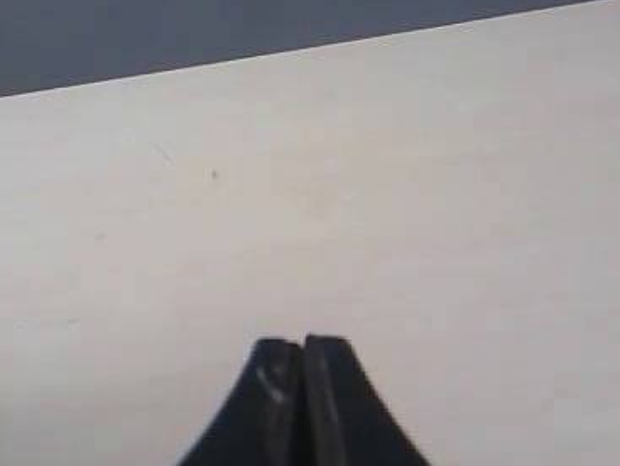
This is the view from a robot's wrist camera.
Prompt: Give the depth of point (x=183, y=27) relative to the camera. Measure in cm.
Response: The depth of point (x=183, y=27) is 87.1 centimetres.

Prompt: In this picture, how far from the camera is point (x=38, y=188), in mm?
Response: Point (x=38, y=188) lies at roughly 518 millimetres from the camera.

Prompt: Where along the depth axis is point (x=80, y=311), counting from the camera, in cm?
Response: The camera sees point (x=80, y=311) at a depth of 41.6 centimetres.

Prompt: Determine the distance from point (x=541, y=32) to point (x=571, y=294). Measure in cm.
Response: Point (x=541, y=32) and point (x=571, y=294) sit about 27.5 centimetres from each other.

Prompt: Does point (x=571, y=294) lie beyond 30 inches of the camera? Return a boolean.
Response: False

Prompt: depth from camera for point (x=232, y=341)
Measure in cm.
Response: The camera is separated from point (x=232, y=341) by 38.1 centimetres.

